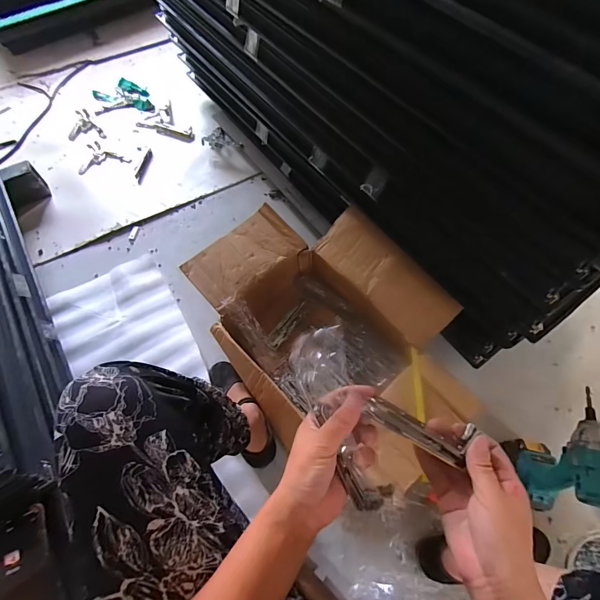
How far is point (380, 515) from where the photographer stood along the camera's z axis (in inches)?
26.88

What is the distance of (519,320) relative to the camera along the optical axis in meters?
0.56

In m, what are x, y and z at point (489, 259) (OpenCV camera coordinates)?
(0.293, -0.063, 0.549)

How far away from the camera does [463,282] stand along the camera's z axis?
62.9 cm

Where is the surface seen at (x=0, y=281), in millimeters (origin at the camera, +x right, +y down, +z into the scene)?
(-556, -34, 658)

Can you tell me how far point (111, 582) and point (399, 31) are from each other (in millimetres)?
713

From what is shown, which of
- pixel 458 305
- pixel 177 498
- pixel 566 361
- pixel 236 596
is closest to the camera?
pixel 236 596

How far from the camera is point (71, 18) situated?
1.48 m

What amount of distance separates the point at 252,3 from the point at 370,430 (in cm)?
84.0

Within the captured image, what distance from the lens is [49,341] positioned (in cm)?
75.0

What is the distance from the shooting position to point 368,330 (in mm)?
871

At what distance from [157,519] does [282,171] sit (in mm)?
964

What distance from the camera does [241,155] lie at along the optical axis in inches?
46.00

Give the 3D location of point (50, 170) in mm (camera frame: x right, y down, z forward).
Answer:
(-829, -431, 1178)

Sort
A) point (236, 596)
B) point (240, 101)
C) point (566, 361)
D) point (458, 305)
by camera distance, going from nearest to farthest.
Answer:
point (236, 596)
point (458, 305)
point (566, 361)
point (240, 101)

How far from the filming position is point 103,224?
1063mm

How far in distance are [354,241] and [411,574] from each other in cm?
67.2

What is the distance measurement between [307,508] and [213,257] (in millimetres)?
600

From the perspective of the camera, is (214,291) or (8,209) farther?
(8,209)

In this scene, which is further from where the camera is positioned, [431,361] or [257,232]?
[257,232]

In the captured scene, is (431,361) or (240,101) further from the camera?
(240,101)

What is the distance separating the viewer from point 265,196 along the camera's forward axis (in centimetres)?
113.1

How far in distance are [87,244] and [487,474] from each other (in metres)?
1.11
